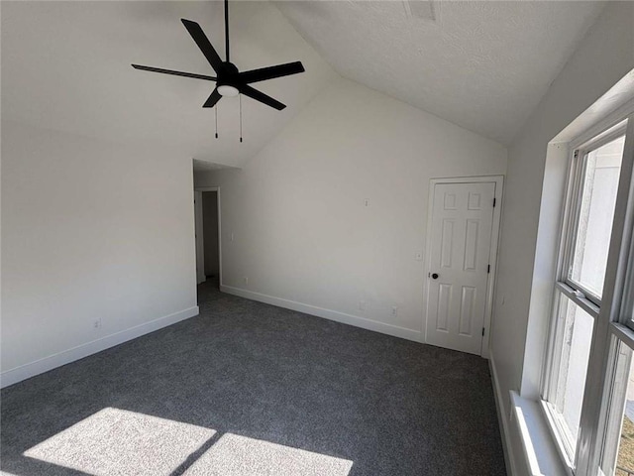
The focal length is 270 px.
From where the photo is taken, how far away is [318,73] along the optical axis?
350 cm

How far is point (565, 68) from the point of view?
48.3 inches

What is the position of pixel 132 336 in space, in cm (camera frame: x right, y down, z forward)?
(-237, 126, 348)

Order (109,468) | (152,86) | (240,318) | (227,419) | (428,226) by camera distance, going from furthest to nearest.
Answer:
(240,318), (428,226), (152,86), (227,419), (109,468)

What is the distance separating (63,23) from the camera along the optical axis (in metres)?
1.90

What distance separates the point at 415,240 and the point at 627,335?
259 centimetres

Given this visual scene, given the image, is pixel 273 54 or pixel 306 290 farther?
pixel 306 290

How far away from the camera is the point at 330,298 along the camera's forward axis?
13.5 ft

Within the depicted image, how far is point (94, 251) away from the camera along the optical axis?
10.2ft

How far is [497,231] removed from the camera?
117 inches

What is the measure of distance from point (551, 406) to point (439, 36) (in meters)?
2.06

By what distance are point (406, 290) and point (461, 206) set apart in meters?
1.20

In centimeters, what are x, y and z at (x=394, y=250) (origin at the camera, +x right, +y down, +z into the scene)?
(101, 16, 352)

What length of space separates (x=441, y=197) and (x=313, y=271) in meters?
2.09

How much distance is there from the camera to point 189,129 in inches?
136

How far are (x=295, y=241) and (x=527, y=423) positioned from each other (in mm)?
3400

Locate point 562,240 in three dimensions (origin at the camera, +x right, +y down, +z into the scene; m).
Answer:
(1.30, 0.01, 1.44)

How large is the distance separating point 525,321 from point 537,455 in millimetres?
680

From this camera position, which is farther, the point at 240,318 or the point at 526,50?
the point at 240,318

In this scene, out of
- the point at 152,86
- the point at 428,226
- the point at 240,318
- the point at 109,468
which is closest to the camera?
the point at 109,468

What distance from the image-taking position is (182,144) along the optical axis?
3.68 metres

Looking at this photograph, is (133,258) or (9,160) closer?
(9,160)

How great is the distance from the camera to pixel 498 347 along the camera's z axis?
254 centimetres
